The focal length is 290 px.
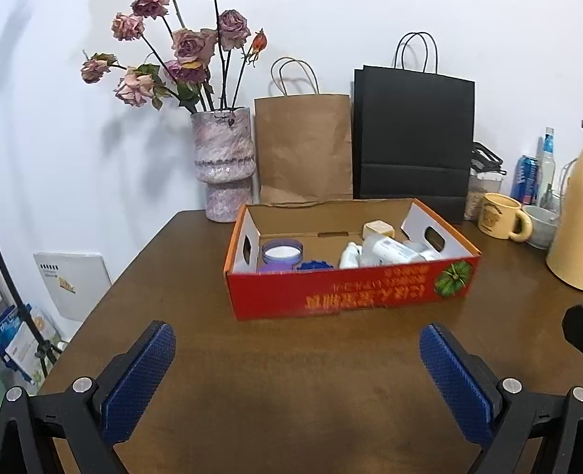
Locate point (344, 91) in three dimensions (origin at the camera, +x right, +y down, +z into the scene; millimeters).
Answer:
(117, -325, 584)

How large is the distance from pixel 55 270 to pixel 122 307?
0.820 m

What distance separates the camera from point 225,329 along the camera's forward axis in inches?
12.96

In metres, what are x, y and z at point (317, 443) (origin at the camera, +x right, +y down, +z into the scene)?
(0.021, 0.172, 0.197)

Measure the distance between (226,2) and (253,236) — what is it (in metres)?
0.542

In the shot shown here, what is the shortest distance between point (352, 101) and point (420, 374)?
21.95 inches

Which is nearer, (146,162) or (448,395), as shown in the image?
(448,395)

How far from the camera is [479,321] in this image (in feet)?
1.016

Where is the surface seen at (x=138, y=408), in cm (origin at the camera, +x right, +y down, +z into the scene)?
(-4.9, 5.5, 7.1)

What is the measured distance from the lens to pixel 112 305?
36.2 centimetres

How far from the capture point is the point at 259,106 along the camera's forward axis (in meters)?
0.578

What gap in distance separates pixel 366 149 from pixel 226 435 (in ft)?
1.703

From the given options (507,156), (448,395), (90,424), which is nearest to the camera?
(90,424)

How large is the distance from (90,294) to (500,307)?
1182mm

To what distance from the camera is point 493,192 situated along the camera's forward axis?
560 mm

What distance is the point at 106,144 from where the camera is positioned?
0.650m

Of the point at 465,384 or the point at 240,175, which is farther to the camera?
the point at 240,175

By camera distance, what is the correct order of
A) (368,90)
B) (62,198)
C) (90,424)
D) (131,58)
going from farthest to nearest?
(62,198) → (131,58) → (368,90) → (90,424)

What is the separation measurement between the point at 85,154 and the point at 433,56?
957 mm

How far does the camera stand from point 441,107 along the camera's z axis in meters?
0.486

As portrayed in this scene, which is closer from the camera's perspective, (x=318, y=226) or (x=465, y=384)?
(x=465, y=384)

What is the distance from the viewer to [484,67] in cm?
51.8

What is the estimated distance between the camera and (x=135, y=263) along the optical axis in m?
0.469
